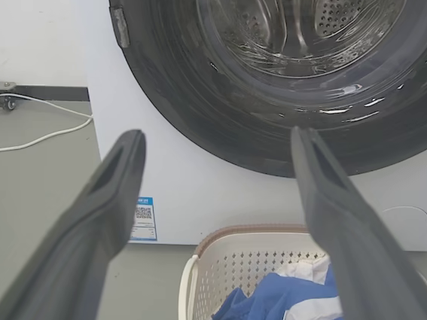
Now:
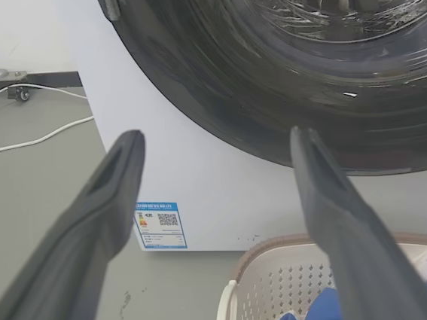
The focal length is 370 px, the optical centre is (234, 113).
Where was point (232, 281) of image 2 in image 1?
[194, 255]
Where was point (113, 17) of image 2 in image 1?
[124, 45]
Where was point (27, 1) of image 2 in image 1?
[26, 19]
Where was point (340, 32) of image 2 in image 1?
[295, 69]
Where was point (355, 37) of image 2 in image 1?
[307, 74]
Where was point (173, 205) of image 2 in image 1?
[149, 200]
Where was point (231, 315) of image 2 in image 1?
[193, 283]
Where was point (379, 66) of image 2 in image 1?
[317, 97]
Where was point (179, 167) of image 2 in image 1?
[158, 167]
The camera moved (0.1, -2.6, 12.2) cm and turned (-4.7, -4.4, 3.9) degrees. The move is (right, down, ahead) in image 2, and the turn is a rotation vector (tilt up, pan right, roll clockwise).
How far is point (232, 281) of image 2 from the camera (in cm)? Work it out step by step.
In image 1: (194, 255)
Lens distortion: small
Without the rotation = (194, 255) rotated by (4.7, 4.4, -3.9) degrees = (232, 222)
Disparity in y = 222 - 281 = -59 px
Pixels from centre = 222 - 113 = 109 px
Depth = (focal length · move down - pixels from centre · move ahead) / disparity = (370 · (-2.6) - 109 · 12.2) / (-59) = (-962 - 1329.8) / (-59) = -2291.8 / (-59) = 38.8 cm
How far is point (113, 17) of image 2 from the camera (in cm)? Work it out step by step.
In image 1: (124, 45)
Lens distortion: small
Without the rotation = (124, 45) rotated by (4.7, 4.4, -3.9) degrees = (147, 22)
Disparity in x = 147 - 113 = 34 px
Pixels from centre = 147 - 234 = -87 px
Depth = (focal length · move right - pixels from centre · move ahead) / disparity = (370 · 0.1 - (-87) · 12.2) / 34 = (37 - (-1061.4)) / 34 = 1098.4 / 34 = 32.3 cm
